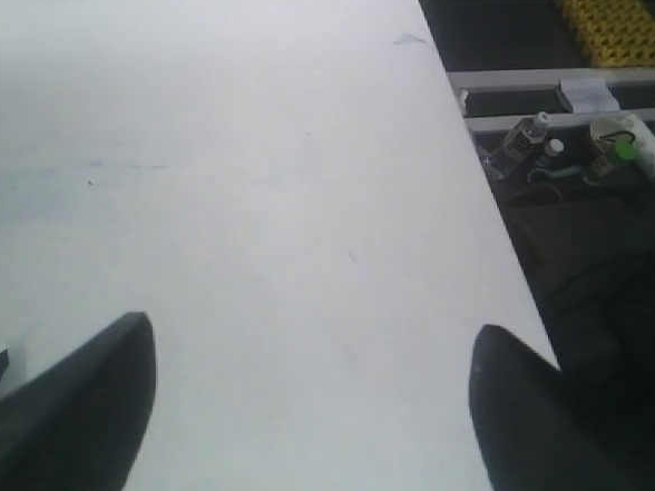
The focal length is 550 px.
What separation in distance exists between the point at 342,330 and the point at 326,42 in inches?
9.43

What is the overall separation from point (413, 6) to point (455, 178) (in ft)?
0.585

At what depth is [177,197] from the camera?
362mm

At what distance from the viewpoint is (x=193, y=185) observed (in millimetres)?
368

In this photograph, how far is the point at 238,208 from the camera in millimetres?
365

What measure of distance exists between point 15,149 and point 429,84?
0.306m

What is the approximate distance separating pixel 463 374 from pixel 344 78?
23.8 cm

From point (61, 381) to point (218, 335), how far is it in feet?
0.808

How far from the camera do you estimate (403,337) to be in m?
0.346

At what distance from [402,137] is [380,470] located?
231 millimetres

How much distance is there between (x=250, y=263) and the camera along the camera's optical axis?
0.350 metres

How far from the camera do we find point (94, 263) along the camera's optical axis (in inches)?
13.10

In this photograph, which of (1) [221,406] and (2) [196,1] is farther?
(2) [196,1]

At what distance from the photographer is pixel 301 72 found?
1.394ft

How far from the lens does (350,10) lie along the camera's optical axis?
46.2cm

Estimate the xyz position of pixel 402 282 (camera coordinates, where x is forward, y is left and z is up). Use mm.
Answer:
(362, -49, -24)

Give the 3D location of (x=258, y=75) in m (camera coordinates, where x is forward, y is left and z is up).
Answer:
(0.418, 0.053, 0.131)

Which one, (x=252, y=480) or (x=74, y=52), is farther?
(x=74, y=52)

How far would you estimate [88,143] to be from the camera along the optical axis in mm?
369

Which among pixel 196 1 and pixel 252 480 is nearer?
pixel 252 480

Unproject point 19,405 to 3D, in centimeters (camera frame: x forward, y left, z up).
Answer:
(7.8, 4.3, -2.2)
